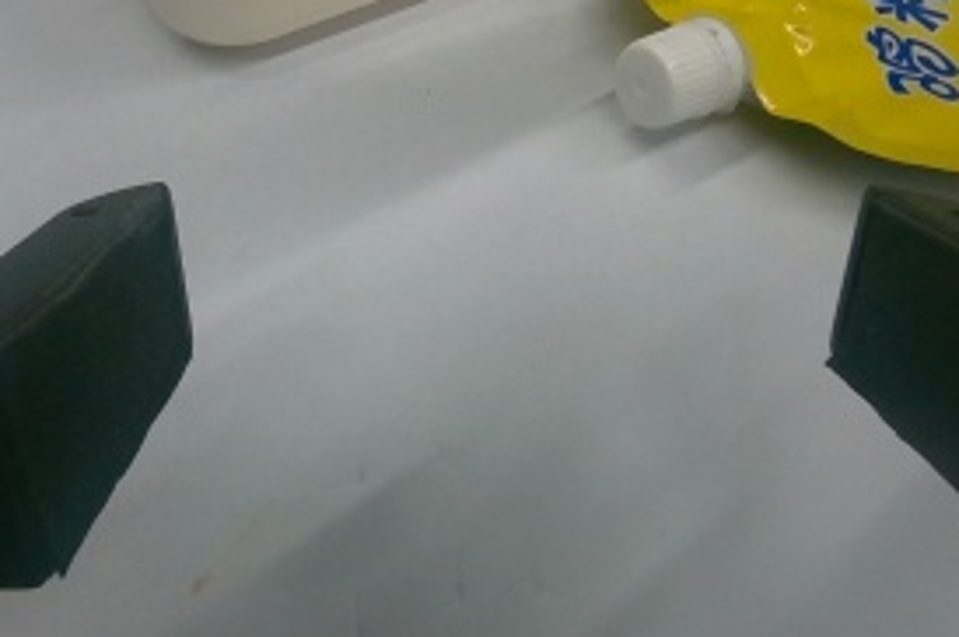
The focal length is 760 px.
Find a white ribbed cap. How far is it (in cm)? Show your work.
Location: (673, 75)
Opposite edges: (617, 88), (746, 56)
Size in the image = sqrt((746 - 617)^2 + (88 - 56)^2) = 133 px
Real size: about 2.8 cm
Distance from the camera = focal length * real size / size in the image = 760 * 2.8 / 133 = 16.0 cm
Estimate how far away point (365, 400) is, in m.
0.136
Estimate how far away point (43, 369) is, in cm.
6.6
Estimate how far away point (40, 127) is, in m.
0.178
